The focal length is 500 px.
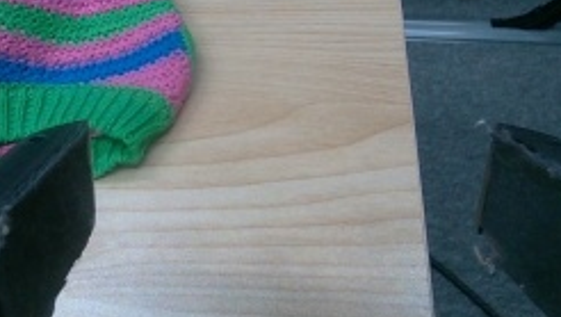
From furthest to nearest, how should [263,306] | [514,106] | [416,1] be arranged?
1. [416,1]
2. [514,106]
3. [263,306]

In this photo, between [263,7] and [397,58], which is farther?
[263,7]

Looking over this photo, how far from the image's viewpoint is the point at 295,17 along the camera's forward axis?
23.3cm

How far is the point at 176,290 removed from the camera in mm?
143

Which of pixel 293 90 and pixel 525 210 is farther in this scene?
pixel 293 90

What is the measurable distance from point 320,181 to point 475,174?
0.87 metres

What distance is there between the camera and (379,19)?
0.23 meters

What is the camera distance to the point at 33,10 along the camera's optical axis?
19.1cm

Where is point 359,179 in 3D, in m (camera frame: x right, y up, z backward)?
(0.025, -0.007, -0.168)

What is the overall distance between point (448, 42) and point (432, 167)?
0.42 metres

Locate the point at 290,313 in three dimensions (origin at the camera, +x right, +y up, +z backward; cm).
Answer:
(0.2, -4.2, -13.8)

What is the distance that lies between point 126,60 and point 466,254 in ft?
2.57

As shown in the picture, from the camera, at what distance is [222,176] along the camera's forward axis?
17.0cm

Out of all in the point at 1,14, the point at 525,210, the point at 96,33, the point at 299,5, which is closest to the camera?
the point at 525,210

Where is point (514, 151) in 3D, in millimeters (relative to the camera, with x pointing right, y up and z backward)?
(39, 1, -87)

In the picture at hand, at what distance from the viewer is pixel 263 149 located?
0.584 ft

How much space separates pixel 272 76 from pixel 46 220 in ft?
0.46

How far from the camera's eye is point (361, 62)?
0.21 m

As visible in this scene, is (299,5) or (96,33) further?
(299,5)

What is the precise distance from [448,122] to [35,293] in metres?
1.06

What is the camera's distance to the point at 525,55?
1.19 metres

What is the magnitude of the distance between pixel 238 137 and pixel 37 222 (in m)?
0.11

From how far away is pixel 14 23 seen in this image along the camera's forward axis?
7.16 inches
